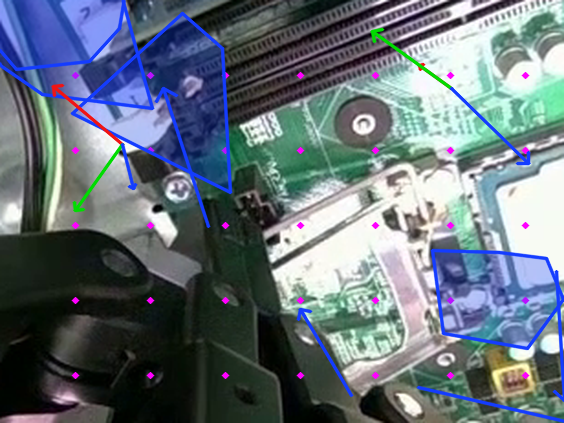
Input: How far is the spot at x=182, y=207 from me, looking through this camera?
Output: 6.9 inches
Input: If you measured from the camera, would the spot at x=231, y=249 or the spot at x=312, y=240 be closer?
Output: the spot at x=231, y=249
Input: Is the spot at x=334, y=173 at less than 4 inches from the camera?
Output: nope
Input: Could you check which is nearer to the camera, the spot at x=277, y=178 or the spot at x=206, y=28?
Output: the spot at x=206, y=28
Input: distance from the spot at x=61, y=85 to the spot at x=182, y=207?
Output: 1.6 inches
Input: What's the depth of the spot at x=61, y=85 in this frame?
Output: 6.5 inches
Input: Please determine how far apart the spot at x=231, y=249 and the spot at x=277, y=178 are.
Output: 1.5 inches
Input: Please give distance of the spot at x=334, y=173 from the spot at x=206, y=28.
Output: 1.8 inches
